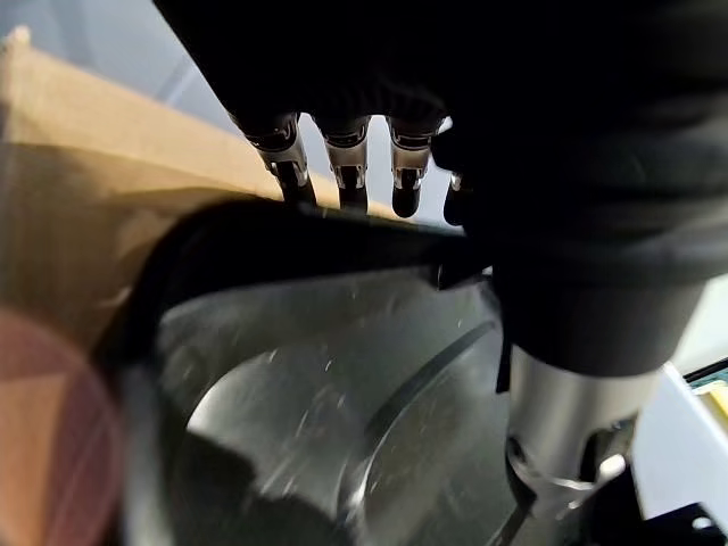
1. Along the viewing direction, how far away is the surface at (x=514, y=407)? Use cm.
8.5
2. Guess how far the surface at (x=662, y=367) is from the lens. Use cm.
6.8
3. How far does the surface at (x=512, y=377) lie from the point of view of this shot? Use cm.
8.4
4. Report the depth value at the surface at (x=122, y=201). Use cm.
14.7
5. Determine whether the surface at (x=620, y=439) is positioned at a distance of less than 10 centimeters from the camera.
yes
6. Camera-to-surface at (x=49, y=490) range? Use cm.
11.4
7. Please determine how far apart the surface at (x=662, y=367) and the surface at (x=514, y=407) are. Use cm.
3.0
